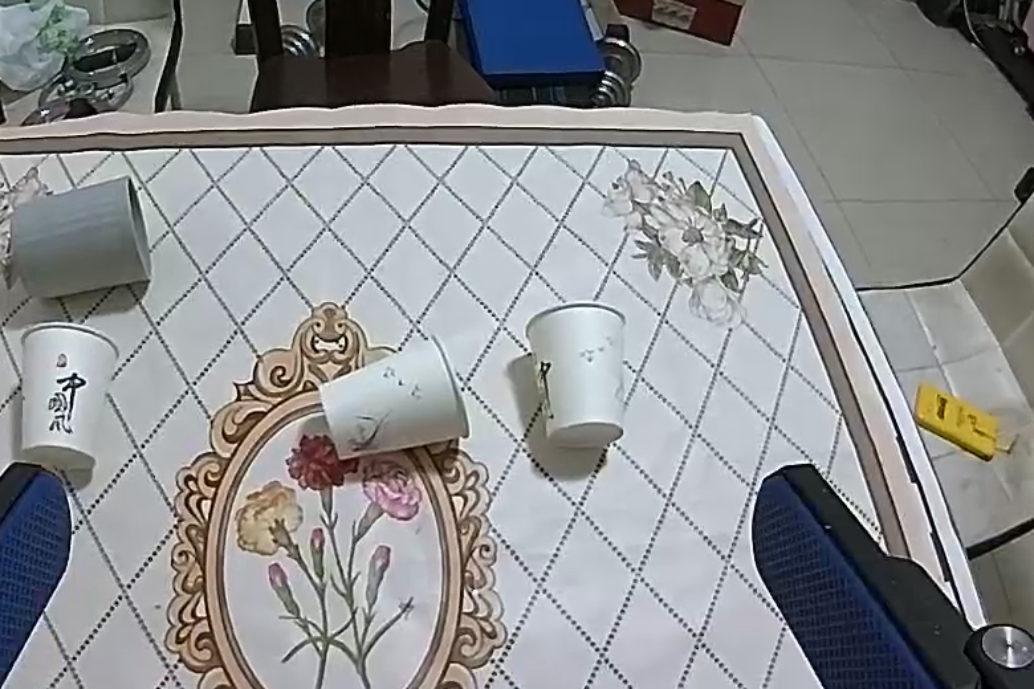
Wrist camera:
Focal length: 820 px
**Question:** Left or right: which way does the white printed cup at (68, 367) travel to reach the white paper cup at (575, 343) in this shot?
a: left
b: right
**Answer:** b

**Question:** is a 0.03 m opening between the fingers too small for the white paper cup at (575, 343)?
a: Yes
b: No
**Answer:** a

